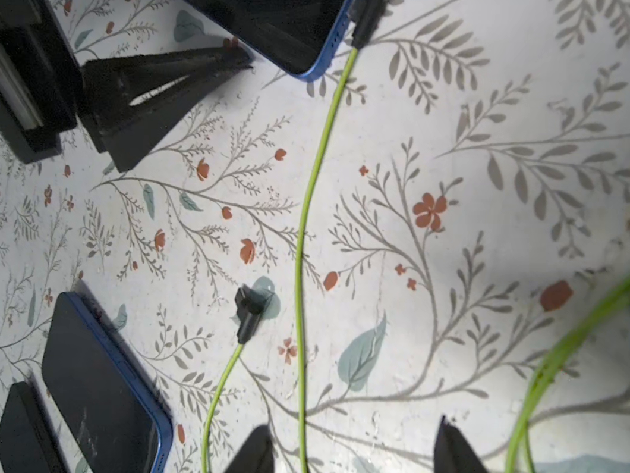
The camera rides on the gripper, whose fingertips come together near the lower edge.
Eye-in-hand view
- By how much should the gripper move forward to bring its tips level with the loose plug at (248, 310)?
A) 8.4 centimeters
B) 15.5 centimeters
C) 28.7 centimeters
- A
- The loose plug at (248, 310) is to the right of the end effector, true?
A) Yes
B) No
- B
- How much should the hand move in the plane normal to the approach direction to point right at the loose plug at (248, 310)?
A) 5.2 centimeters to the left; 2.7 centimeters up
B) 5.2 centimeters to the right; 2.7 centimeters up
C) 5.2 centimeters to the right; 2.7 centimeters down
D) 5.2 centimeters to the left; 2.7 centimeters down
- D
